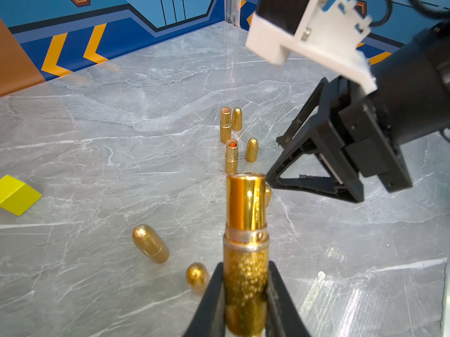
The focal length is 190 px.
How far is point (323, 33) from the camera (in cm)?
12.3
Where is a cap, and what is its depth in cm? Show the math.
Position in the image: (251, 149)
Edge pixels: (250, 162), (253, 137)
Size in pixels = sqrt((253 - 250)**2 + (162 - 137)**2) = 25 px
Actual size ~ 3.9 cm
Distance = focal length * actual size / size in pixels = 190 * 3.9 / 25 = 29.6 cm
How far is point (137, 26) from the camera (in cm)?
50.5
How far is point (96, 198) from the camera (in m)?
0.254
